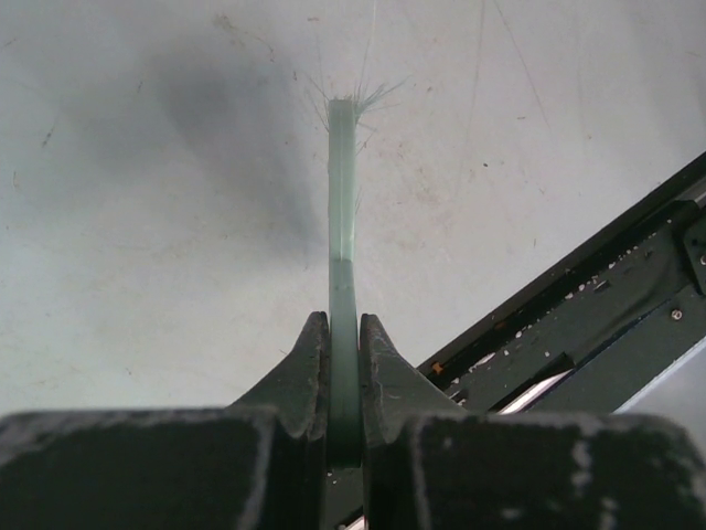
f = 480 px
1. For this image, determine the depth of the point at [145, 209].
It's roughly 0.291 m from the lens.
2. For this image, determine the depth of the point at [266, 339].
It's roughly 0.323 m from the lens.
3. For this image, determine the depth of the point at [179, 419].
It's roughly 0.035 m from the lens.
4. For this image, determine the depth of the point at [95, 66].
It's roughly 0.273 m from the lens.
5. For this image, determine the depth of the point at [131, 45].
It's roughly 0.276 m from the lens.
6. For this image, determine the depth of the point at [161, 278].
It's roughly 0.300 m from the lens.
